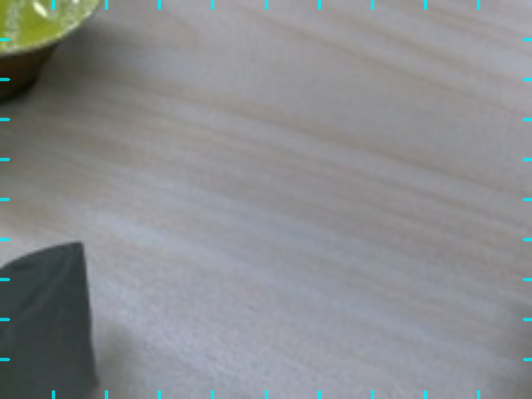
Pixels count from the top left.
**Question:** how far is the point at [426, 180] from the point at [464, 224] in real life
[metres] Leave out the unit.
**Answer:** 0.011

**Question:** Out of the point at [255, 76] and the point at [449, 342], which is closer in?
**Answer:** point at [449, 342]

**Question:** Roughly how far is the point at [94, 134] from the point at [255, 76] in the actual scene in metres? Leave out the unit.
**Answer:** 0.037

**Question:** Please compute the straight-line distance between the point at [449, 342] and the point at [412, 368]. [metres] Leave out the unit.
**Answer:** 0.008

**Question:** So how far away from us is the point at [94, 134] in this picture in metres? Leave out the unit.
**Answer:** 0.131

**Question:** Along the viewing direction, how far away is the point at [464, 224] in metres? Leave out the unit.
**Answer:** 0.119

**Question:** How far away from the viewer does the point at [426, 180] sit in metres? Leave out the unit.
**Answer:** 0.124

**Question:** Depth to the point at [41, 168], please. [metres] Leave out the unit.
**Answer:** 0.127

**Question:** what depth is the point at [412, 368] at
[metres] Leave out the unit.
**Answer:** 0.104

